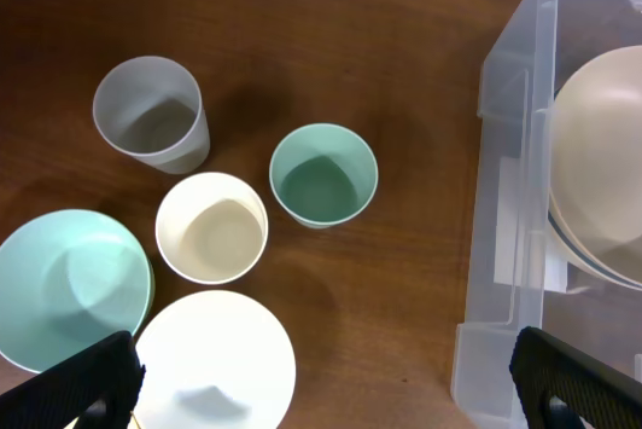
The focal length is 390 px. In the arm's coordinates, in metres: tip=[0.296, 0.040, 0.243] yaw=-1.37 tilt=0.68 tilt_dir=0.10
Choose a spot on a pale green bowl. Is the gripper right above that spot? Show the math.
Pale green bowl: pixel (68, 285)
Where the gripper would land: (305, 315)
Gap right in the image: about -0.202 m
Gap up in the image: about 0.023 m
Image right, in the arm's axes = (cos(yaw), sin(yaw)) = (cos(-1.37), sin(-1.37)) = (0.199, -0.980)
Image up, in the arm's axes = (-sin(yaw), cos(yaw)) = (0.980, 0.199)
Move = gap right * image right + gap up * image up = -0.202 * (0.199, -0.980) + 0.023 * (0.980, 0.199) = (-0.018, 0.203) m
Target = tip + move = (0.296, 0.040) + (-0.018, 0.203) = (0.278, 0.243) m
Distance to move = sqrt((-0.018)^2 + 0.203^2) = 0.204 m
Lined up (within 0.02 m)? 0.204 >= 0.02, so no
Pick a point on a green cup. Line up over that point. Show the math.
Green cup: pixel (322, 162)
Where the gripper would land: (305, 315)
Gap right in the image: about 0.011 m
Gap up in the image: about 0.134 m
Image right, in the arm's axes = (cos(yaw), sin(yaw)) = (cos(-1.37), sin(-1.37)) = (0.199, -0.980)
Image up, in the arm's axes = (-sin(yaw), cos(yaw)) = (0.980, 0.199)
Move = gap right * image right + gap up * image up = 0.011 * (0.199, -0.980) + 0.134 * (0.980, 0.199) = (0.134, 0.016) m
Target = tip + move = (0.296, 0.040) + (0.134, 0.016) = (0.430, 0.056) m
Distance to move = sqrt(0.134^2 + 0.016^2) = 0.135 m
Lined up to begin with (within 0.02 m)? 0.135 >= 0.02, so no
